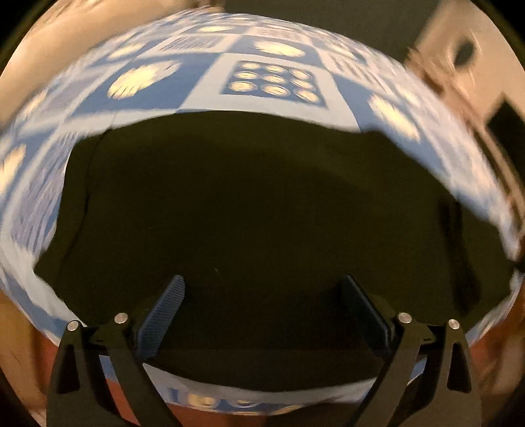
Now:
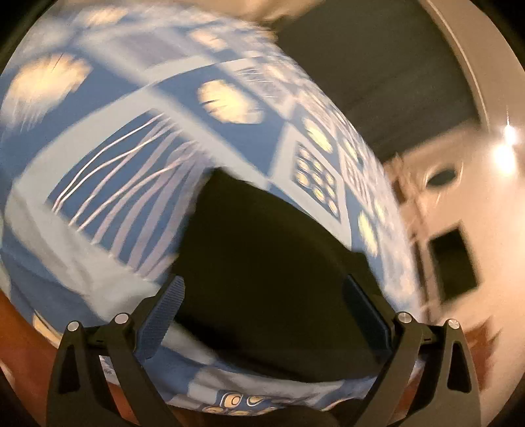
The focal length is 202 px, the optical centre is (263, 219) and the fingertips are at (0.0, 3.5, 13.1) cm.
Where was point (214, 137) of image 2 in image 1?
[114, 114]
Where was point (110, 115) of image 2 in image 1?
[36, 161]
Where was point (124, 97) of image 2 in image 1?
[44, 142]
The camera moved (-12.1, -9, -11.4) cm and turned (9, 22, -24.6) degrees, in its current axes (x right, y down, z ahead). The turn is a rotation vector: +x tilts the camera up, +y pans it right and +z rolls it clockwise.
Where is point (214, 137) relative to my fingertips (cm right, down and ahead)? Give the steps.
Same point in image 1: (114, 114)
Lens distortion: too large to triangulate
Estimated depth ≈ 24.9 cm
Right of the camera ≈ -6.6 cm
Down from the camera ≈ -11.0 cm
Offset = (right, down, depth) − fingertips = (-6.6, -11.0, 24.9) − (0.0, 3.5, 13.1) = (-6.6, -14.5, 11.8) cm
Would closing now pinch that exact spot? no
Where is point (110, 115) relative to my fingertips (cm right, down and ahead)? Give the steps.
Same point in image 1: (36, 161)
Lens distortion: too large to triangulate
Estimated depth ≈ 14.7 cm
Right of the camera ≈ -16.4 cm
Down from the camera ≈ -11.2 cm
Offset = (right, down, depth) − fingertips = (-16.4, -11.2, 14.7) − (0.0, 3.5, 13.1) = (-16.4, -14.7, 1.6) cm
Would closing now pinch that exact spot? no
